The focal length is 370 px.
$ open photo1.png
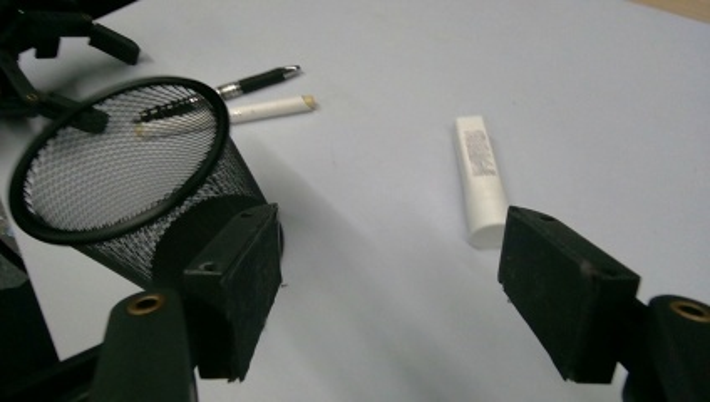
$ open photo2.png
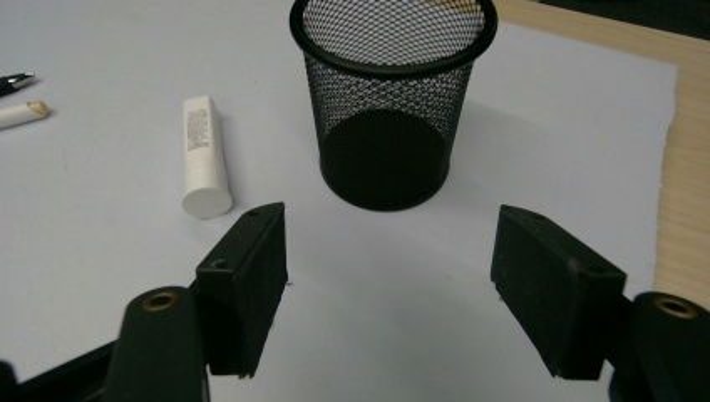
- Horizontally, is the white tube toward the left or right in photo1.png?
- Right
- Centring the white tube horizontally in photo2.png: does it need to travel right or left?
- Right
